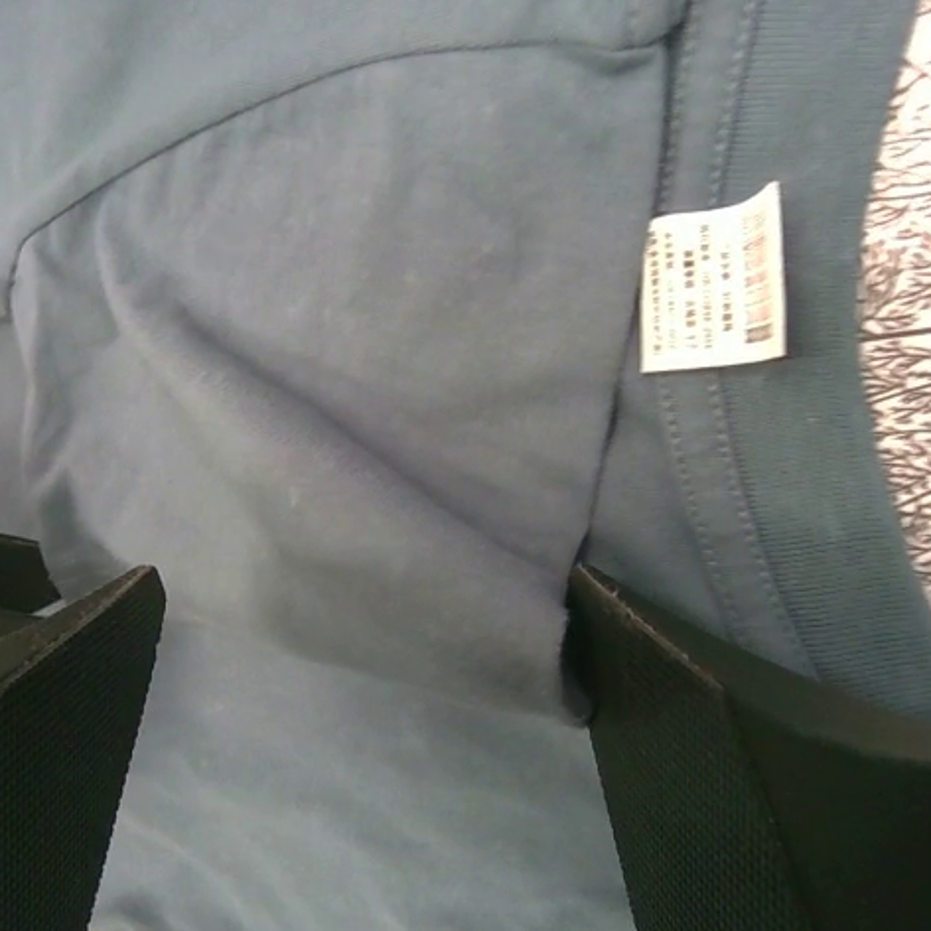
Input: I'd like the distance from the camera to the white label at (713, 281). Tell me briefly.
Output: Estimated at 13.1 centimetres.
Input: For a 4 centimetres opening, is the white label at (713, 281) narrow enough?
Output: Yes.
